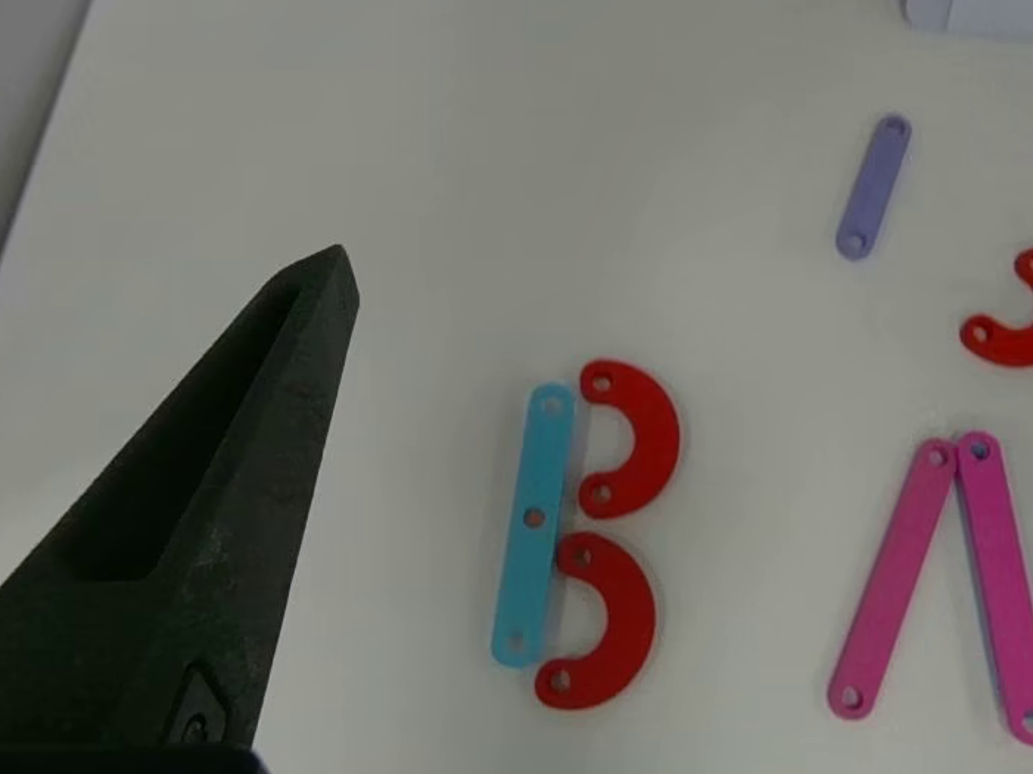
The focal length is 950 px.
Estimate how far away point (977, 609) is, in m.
0.406
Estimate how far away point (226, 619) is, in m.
0.082
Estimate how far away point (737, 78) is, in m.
0.515
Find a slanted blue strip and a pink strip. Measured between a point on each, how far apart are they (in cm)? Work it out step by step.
Slanted blue strip: pixel (550, 404), depth ≈ 42.3 cm
Pink strip: pixel (982, 460), depth ≈ 42.8 cm
Gap across the image ≈ 19.6 cm
Depth gap = 42.8 − 42.3 = 0.5 cm
Straight-line distance = √(gap across the image² + depth gap²) = √(19.6² + 0.5²) = 19.6 cm
